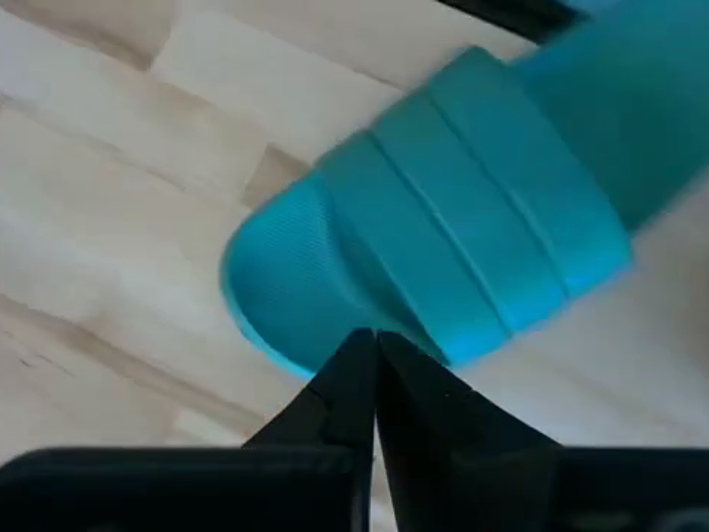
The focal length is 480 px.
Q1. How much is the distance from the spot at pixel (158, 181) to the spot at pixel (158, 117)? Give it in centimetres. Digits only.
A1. 3.2

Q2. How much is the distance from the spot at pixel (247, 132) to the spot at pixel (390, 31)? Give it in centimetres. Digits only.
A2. 8.7

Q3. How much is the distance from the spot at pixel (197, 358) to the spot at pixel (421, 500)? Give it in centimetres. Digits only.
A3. 16.7

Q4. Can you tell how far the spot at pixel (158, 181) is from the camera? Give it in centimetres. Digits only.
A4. 22.6

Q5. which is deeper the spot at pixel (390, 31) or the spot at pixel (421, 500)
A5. spot at pixel (390, 31)

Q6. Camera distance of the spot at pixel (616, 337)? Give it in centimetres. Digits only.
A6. 22.7

